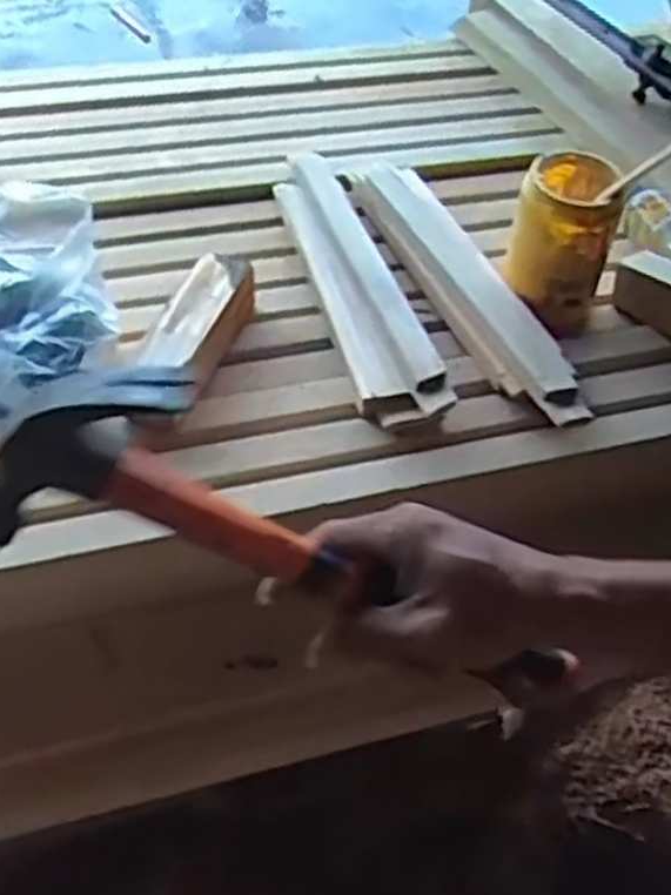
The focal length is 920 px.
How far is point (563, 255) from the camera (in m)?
0.825
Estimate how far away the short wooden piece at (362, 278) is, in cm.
89.8
